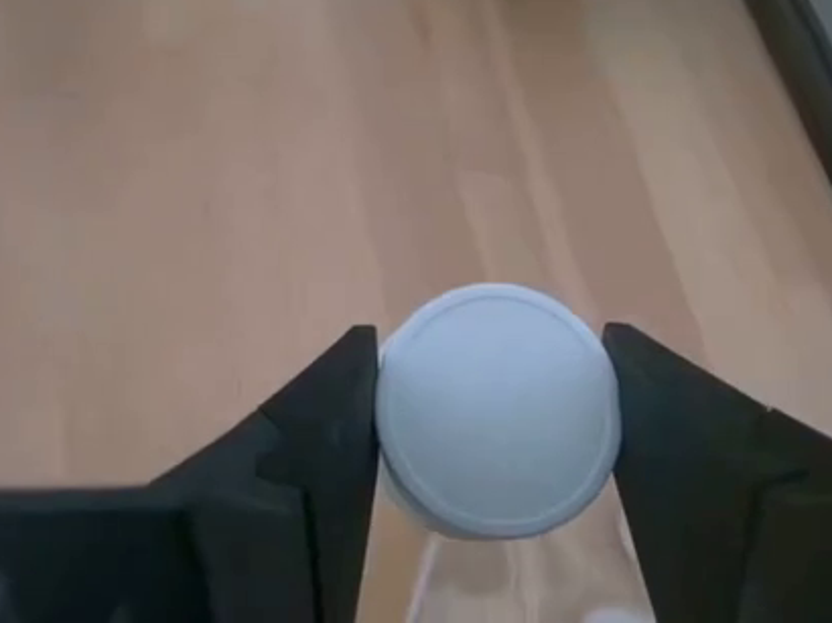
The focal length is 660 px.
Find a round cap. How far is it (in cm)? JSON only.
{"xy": [498, 421], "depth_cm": 9.6}
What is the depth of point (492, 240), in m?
0.31
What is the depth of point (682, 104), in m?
0.35
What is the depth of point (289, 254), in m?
0.30
